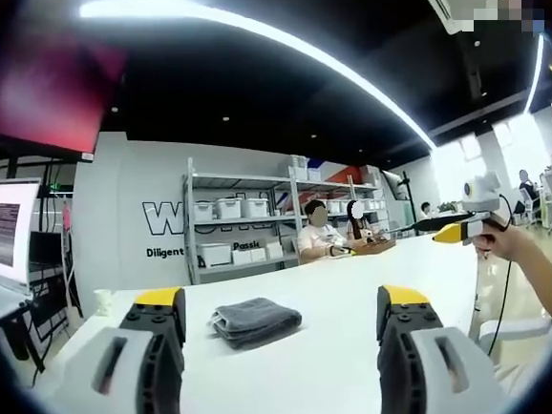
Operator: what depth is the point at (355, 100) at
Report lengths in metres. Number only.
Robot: 2.835
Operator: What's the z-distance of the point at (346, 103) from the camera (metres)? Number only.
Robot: 2.883
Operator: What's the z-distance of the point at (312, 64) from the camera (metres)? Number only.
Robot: 2.079
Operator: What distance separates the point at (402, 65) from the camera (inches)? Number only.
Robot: 78.8
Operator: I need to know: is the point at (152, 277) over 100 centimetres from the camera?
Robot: yep
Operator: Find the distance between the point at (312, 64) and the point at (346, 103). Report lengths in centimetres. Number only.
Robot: 106.9
